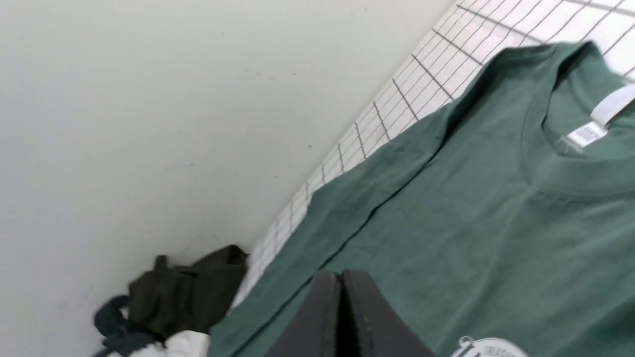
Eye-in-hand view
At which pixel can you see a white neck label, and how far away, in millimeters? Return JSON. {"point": [585, 134], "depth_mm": 316}
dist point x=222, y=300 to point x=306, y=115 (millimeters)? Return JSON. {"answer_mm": 370}
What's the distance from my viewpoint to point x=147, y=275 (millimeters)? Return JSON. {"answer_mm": 868}
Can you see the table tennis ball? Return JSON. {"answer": false}
